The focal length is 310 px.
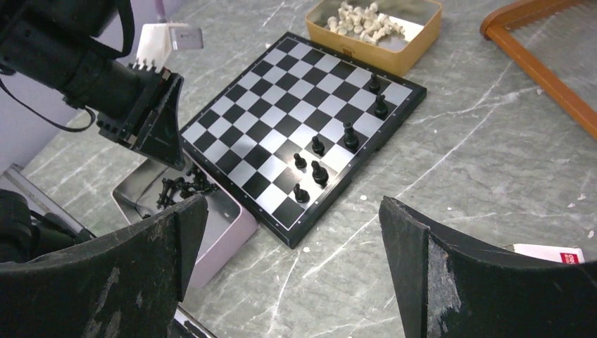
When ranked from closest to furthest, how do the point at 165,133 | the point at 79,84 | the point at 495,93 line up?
1. the point at 79,84
2. the point at 165,133
3. the point at 495,93

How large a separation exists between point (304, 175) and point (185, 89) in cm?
33.1

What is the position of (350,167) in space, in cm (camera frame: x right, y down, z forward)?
(5.9, 0.0, 38.5)

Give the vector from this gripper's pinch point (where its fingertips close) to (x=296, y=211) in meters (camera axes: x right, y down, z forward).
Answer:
(-0.004, 0.035, 0.226)

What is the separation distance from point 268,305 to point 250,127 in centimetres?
25.0

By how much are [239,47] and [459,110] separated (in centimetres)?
41.7

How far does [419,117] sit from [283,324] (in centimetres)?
31.1

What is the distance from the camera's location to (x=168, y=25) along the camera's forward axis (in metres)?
0.332

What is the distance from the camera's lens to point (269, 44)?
0.578 m

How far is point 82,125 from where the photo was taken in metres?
0.614

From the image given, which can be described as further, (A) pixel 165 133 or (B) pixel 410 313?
(A) pixel 165 133

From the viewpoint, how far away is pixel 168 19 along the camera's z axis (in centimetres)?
72.5

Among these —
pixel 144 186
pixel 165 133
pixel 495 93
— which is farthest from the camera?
pixel 144 186

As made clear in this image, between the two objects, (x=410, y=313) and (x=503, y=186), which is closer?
(x=410, y=313)

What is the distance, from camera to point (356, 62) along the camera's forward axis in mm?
475

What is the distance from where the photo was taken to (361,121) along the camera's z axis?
1.365 feet

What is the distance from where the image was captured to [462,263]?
0.237ft

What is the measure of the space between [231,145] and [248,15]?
348mm

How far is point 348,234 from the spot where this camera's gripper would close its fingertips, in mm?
229

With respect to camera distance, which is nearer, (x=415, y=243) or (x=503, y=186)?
(x=415, y=243)

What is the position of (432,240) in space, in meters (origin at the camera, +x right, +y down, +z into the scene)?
(0.038, 0.022, 0.090)

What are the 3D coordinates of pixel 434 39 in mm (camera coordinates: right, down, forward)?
(203, -198, 471)

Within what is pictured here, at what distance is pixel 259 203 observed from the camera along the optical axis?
1.294 feet

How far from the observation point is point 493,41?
44.6 centimetres

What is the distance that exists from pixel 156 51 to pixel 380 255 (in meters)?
0.333

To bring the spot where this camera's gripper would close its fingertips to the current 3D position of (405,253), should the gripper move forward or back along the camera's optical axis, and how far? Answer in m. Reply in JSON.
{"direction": "back", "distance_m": 0.038}

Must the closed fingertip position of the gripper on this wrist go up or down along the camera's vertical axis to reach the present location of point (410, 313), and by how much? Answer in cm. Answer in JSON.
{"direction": "down", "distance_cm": 3.3}
